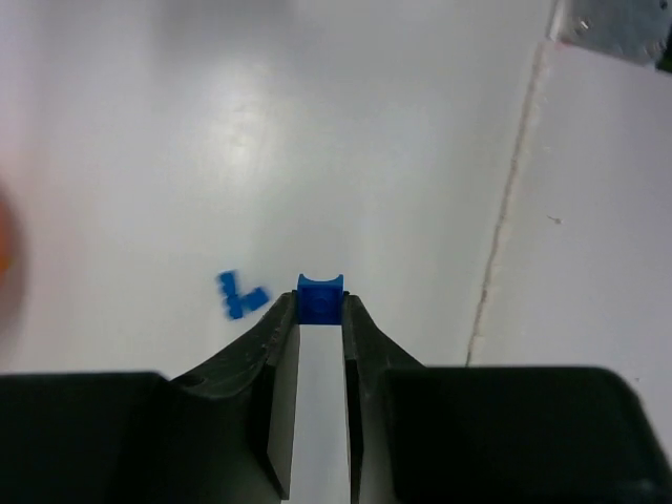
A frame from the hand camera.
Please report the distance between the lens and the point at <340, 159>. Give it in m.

0.278 m

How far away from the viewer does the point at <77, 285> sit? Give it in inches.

10.4 in

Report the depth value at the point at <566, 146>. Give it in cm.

29.8 cm

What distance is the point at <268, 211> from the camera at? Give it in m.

0.276 m

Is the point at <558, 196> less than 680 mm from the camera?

yes

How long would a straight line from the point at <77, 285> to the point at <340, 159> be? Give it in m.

0.191 m

